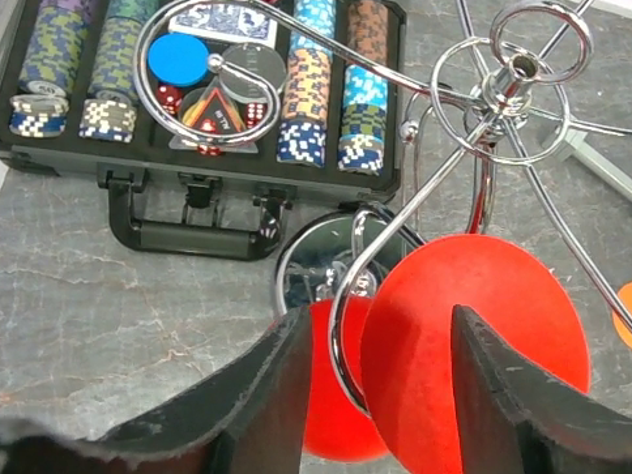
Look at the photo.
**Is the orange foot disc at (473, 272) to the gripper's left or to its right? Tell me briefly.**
Easy: right.

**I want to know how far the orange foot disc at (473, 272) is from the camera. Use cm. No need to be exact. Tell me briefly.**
17 centimetres or so.

